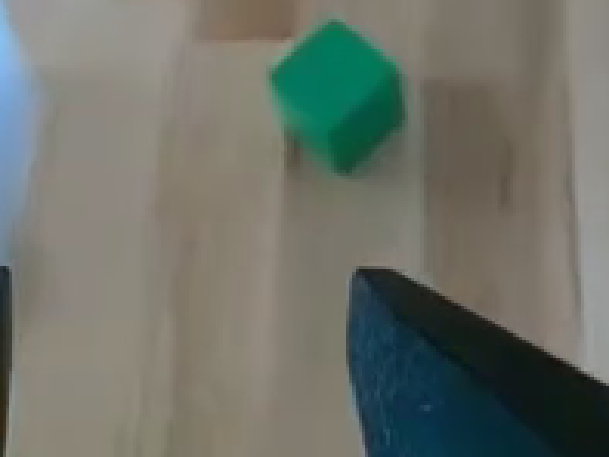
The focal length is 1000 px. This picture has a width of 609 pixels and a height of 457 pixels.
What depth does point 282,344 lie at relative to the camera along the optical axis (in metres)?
0.312

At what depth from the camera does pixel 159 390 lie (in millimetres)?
312

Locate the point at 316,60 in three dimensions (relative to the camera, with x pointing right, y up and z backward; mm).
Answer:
(3, 53, -317)

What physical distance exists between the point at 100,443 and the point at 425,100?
15.1cm

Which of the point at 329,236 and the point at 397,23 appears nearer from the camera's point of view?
the point at 329,236

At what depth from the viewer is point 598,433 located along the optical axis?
7.7 cm

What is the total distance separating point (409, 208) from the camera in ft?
1.064

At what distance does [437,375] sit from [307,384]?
0.219m

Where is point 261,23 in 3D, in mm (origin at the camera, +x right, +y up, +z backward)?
(-16, 74, -362)

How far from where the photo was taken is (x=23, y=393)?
1.044 ft

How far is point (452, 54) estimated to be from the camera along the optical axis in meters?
0.344

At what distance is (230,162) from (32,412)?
105 mm

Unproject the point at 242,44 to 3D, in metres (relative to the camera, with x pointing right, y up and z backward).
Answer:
(-0.023, 0.066, -0.359)

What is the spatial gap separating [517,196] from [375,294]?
22.4 cm

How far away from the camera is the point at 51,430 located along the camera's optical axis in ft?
1.023

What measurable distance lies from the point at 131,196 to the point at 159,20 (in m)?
0.073

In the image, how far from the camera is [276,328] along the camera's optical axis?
315 mm

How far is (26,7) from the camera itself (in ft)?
1.256

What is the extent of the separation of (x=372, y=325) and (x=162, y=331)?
224mm
